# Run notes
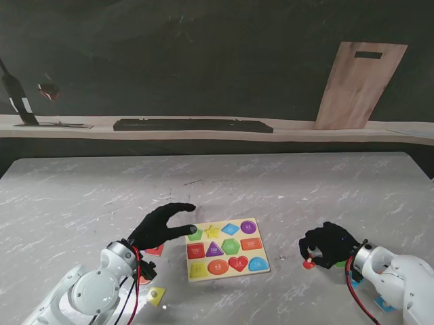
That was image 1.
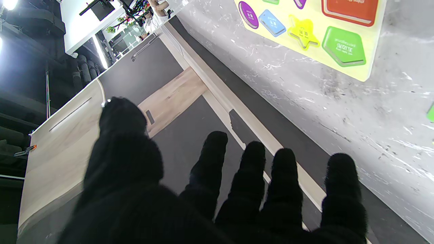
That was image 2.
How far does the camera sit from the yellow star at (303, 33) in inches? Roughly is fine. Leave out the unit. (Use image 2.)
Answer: 9
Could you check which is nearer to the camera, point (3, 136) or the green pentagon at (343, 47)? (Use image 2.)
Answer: green pentagon at (343, 47)
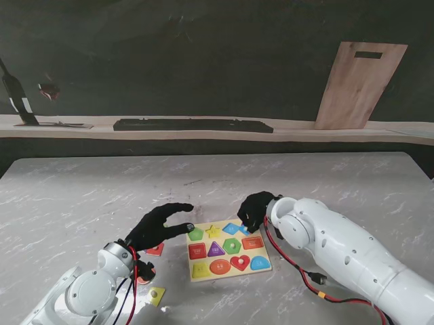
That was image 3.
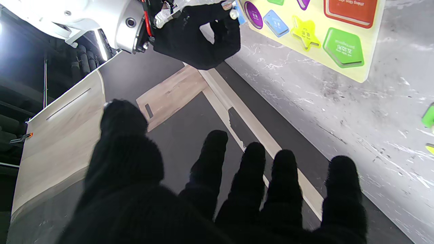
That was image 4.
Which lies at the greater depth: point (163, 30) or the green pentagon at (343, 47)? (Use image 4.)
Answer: point (163, 30)
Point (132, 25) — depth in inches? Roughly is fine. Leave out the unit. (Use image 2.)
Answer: 152
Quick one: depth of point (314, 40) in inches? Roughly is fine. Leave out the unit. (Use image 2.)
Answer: 9
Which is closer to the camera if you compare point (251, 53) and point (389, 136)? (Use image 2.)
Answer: point (389, 136)
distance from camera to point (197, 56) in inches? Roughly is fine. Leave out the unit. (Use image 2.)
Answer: 33
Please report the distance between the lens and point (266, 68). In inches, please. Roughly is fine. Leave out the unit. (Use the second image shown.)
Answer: 16
